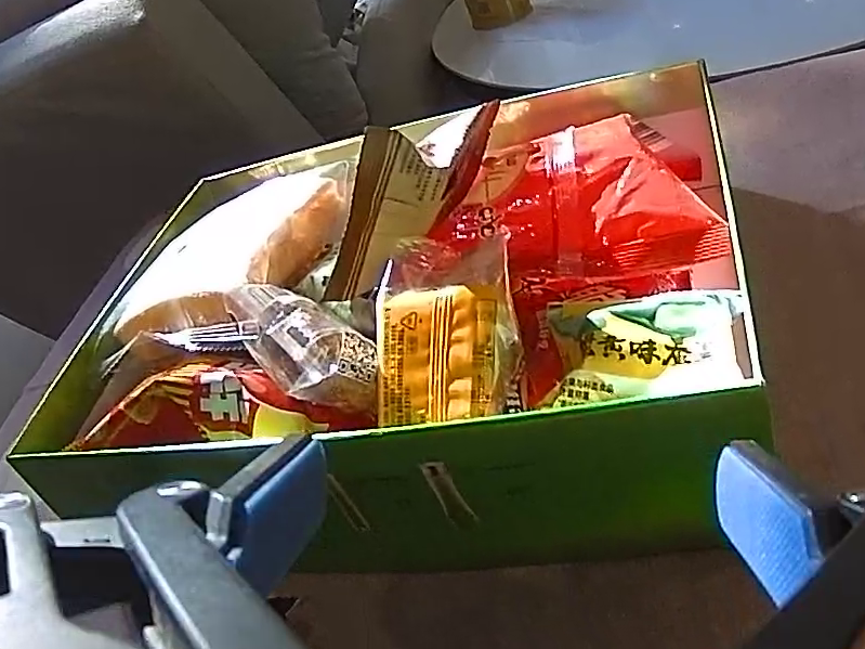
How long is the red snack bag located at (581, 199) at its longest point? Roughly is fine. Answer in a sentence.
It measures roughly 0.09 m.
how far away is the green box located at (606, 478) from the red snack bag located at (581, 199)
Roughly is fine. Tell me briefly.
Looks like 0.11 m.
